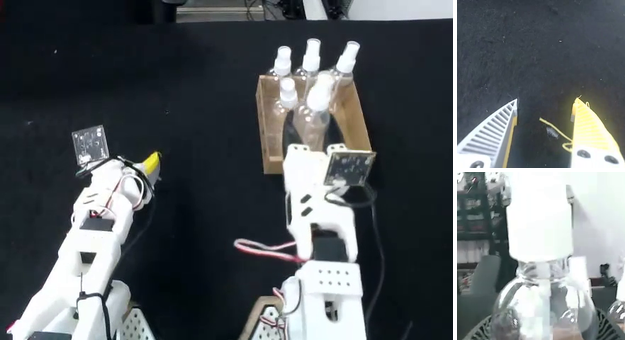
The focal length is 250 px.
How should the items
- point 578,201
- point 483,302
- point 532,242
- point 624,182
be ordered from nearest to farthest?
point 532,242
point 483,302
point 624,182
point 578,201

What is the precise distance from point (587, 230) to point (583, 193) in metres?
0.249

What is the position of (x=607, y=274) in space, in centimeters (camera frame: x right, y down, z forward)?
(42.5, 11.6, 156.8)

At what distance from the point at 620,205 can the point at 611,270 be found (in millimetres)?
410

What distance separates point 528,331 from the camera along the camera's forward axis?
98 mm

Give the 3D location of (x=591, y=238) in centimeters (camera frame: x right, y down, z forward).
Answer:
(35.6, -12.0, 174.4)

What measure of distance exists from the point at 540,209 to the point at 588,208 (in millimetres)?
1678

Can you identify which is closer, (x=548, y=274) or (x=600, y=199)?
(x=548, y=274)

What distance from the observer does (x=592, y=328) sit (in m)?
0.104

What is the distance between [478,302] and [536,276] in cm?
39.6

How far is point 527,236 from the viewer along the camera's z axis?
3.50 inches

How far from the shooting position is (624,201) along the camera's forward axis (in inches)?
50.16

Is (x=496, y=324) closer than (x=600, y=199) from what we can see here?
Yes

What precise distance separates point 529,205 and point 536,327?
4.7 cm

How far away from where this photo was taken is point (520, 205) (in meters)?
0.088

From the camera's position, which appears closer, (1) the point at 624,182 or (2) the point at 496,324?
(2) the point at 496,324

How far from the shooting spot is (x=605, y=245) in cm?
156.0

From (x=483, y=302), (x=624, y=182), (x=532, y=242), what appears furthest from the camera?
(x=624, y=182)

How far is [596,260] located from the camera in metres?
1.704

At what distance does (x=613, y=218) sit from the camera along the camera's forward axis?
56.04 inches

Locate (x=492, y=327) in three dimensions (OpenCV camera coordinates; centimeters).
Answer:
(-2.1, 3.1, 10.8)

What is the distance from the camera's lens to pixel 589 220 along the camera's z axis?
172.8 centimetres
